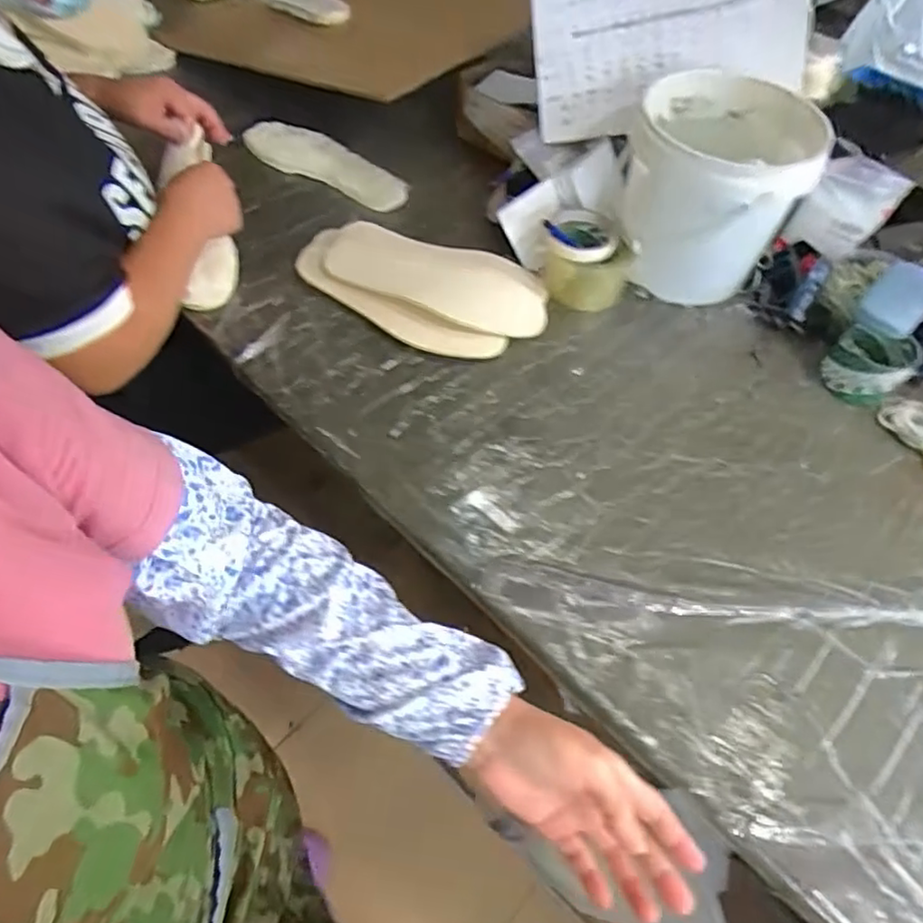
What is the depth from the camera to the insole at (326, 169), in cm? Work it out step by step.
Opposite edges: (245, 130), (408, 199)
True size across the line of sight ≈ 26.6 cm
Apparent size = sqrt((408 - 245)^2 + (199 - 130)^2) = 177 px
Focal length ≈ 630 px
Distance = focal length * true size / apparent size = 630 * 26.6 / 177 = 94.7 cm
